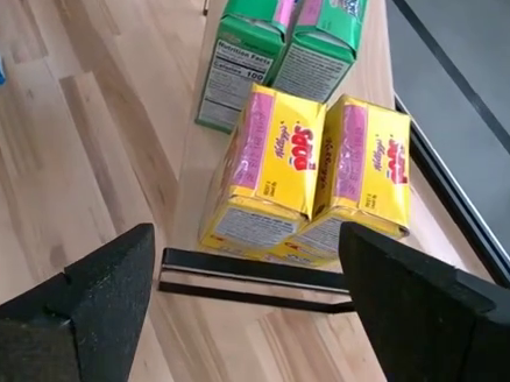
<question>Is the yellow boxes at (x=307, y=184) inside 20 cm of the manipulator's finger tips?</question>
<answer>yes</answer>
